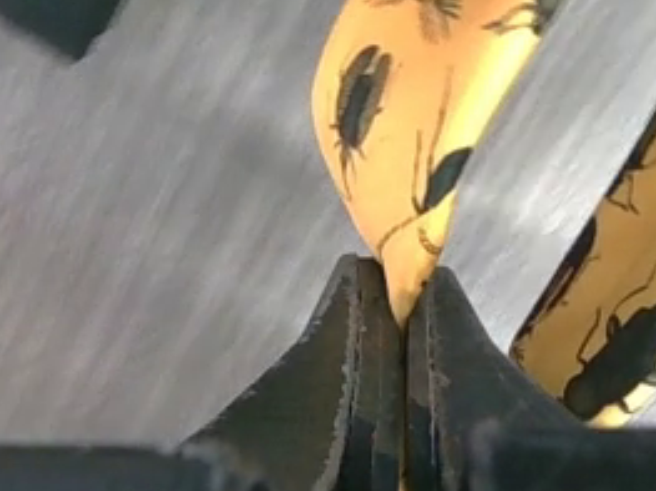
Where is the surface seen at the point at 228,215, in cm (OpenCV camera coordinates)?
(-2.0, -0.6, 20.6)

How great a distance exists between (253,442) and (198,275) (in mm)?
135

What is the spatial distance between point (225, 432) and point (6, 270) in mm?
148

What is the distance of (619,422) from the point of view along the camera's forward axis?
0.138 m

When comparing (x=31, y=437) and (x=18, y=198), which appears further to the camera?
(x=31, y=437)

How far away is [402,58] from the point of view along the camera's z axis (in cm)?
12.3

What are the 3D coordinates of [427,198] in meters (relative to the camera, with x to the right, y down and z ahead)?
(0.012, -0.006, 0.116)

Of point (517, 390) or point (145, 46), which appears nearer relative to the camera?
point (517, 390)

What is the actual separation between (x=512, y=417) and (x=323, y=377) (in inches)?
0.78

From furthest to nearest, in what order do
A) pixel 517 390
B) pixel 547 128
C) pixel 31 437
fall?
1. pixel 31 437
2. pixel 547 128
3. pixel 517 390

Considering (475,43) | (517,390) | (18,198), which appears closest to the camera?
(517,390)

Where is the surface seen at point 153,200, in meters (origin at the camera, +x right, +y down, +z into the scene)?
(-0.036, -0.010, 0.207)

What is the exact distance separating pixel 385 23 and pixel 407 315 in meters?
0.039

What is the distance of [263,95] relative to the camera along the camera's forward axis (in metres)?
0.192

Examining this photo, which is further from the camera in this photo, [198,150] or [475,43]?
[198,150]

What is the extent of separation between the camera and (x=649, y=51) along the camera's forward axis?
17.8cm

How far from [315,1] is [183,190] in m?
0.049

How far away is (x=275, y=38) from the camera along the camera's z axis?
18.6 centimetres

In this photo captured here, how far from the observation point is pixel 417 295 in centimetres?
12.1

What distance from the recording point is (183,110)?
0.196 m

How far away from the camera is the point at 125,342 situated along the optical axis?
0.225 meters

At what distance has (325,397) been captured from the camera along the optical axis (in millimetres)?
91

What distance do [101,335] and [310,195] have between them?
6.0cm
